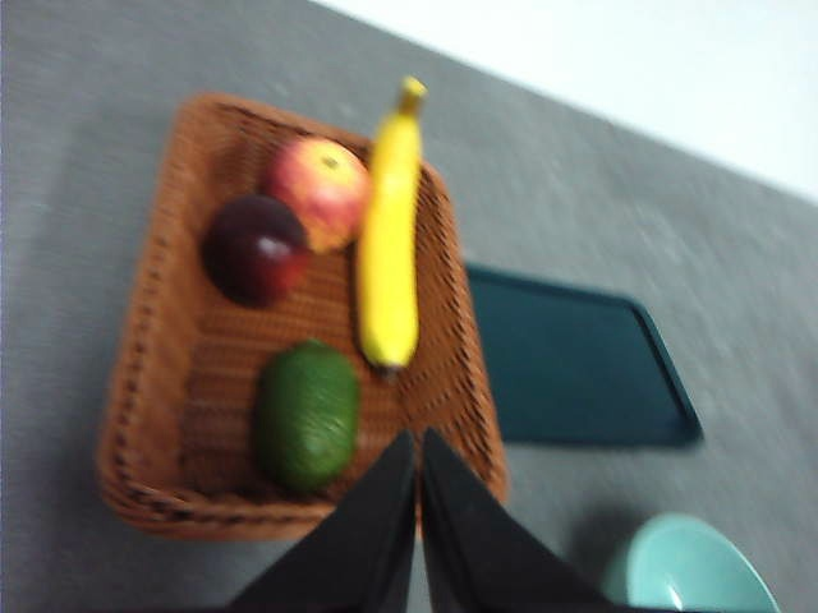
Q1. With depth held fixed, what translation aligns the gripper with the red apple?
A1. 62 millimetres left and 12 millimetres up.

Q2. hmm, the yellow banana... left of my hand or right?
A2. Left for the yellow banana.

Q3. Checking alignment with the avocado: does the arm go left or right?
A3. Left!

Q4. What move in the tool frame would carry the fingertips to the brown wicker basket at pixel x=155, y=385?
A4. You'd move 123 millimetres left, 57 millimetres down and 135 millimetres forward.

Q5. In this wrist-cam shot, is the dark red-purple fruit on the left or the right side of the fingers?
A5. That's left.

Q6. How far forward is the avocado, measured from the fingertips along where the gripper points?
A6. Around 144 millimetres forward.

